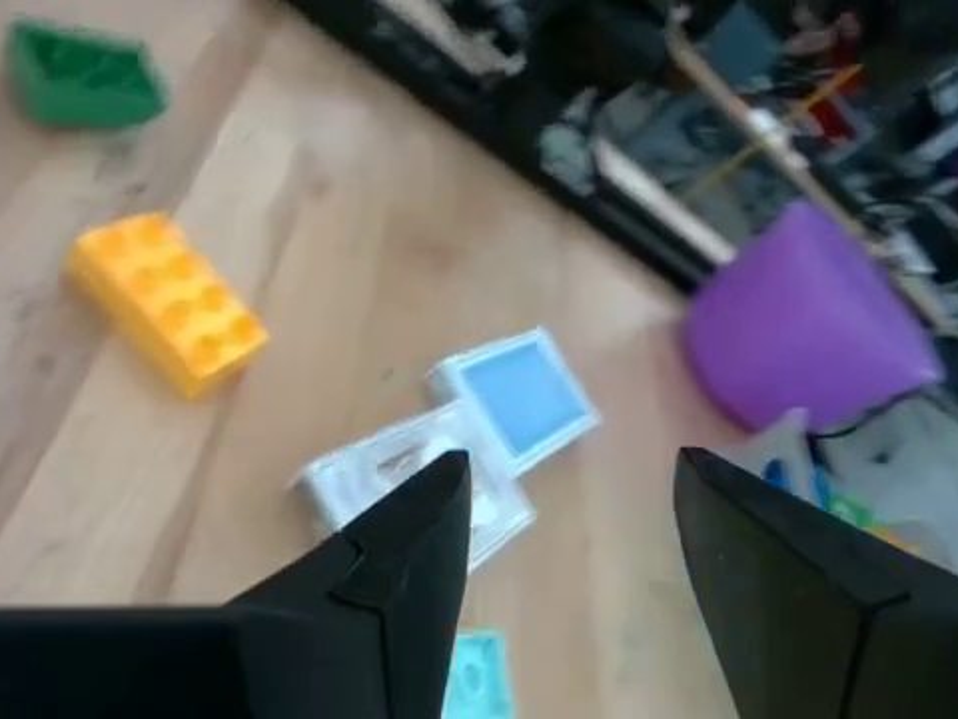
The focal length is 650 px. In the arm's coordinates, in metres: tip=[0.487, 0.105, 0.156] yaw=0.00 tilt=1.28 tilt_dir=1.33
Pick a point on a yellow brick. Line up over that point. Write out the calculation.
Yellow brick: at (148, 278)
Where the gripper would land: below the picture
Error right in the picture ≈ -0.083 m
Error up in the picture ≈ 0.114 m
Picture right, in the arm's axes = (cos(yaw), sin(yaw)) = (cos(0.00), sin(0.00)) = (1.000, 0.000)
Picture up, in the arm's axes = (-sin(yaw), cos(yaw)) = (0.000, 1.000)
Move = error right × picture right + error up × picture up = -0.083 × (1.000, 0.000) + 0.114 × (0.000, 1.000) = (-0.083, 0.114) m
New position = tip + move = (0.487, 0.105) + (-0.083, 0.114) = (0.404, 0.219) m
Length of the move = √((-0.083)² + 0.114²) = 0.141 m
Already lined up (within 0.02 m)? 0.141 ≥ 0.02, so no
